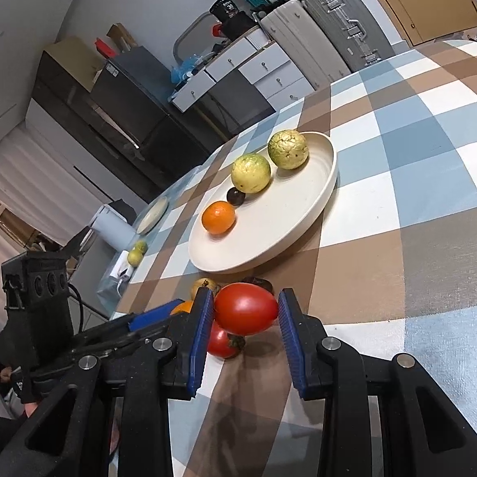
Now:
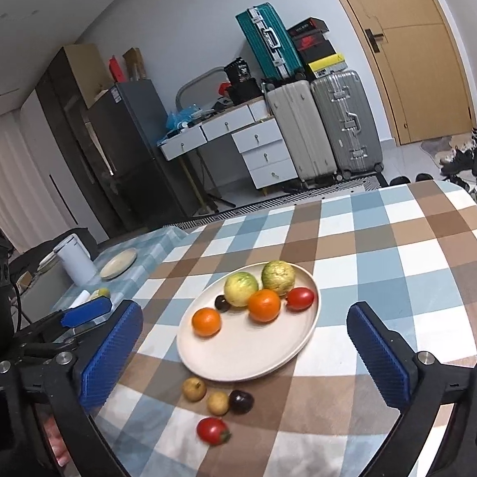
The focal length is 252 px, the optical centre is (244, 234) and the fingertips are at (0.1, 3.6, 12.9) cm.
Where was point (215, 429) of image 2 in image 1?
[223, 334]
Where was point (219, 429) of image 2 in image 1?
[226, 332]
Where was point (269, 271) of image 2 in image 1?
[274, 141]
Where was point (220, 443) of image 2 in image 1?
[234, 354]
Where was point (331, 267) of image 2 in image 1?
[348, 130]
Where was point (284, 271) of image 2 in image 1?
[291, 136]
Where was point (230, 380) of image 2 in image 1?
[242, 266]
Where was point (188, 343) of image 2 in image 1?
[201, 246]
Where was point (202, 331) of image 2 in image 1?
[215, 229]
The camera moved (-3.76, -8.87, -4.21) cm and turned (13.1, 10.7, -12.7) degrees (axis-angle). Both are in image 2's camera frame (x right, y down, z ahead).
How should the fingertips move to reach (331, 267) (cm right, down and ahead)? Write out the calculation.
Match in image 1: (348, 130)
Lens distortion: too large to triangulate
Estimated depth ≈ 36.5 cm
Right of the camera ≈ 13.2 cm
Down from the camera ≈ 5.1 cm
From the fingertips = (right, down, depth) - fingertips = (13.2, 5.1, 36.5) - (0.1, 3.6, 12.9) = (13.1, 1.5, 23.6) cm
Would the fingertips close on that exact spot? no
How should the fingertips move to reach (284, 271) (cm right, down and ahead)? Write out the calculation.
Match in image 1: (291, 136)
Lens distortion: too large to triangulate
Estimated depth ≈ 33.4 cm
Right of the camera ≈ 5.4 cm
Down from the camera ≈ 5.1 cm
From the fingertips = (right, down, depth) - fingertips = (5.4, 5.1, 33.4) - (0.1, 3.6, 12.9) = (5.3, 1.5, 20.5) cm
Would the fingertips close on that exact spot? no
